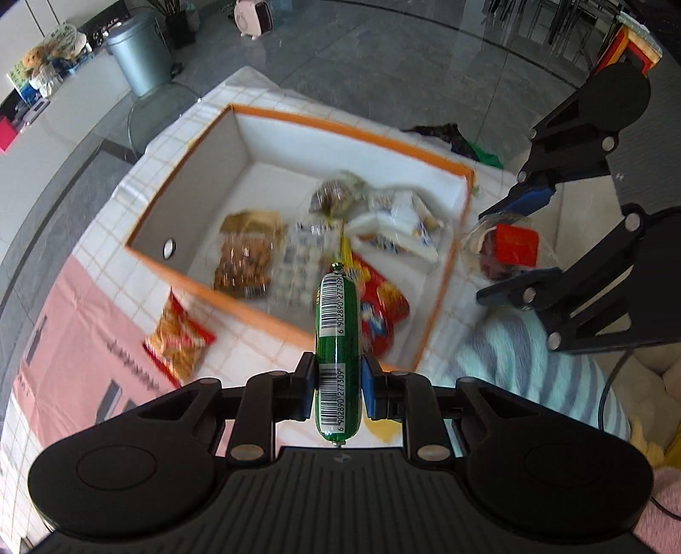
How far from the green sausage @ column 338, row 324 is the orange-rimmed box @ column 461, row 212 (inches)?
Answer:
~8.0 inches
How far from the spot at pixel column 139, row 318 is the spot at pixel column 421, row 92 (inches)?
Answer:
~48.2 inches
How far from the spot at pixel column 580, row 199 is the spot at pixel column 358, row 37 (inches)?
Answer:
~55.0 inches
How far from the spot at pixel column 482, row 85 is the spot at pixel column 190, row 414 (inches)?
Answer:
~60.6 inches
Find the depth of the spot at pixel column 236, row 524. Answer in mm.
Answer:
~39 millimetres
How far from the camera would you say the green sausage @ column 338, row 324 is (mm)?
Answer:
~147 millimetres
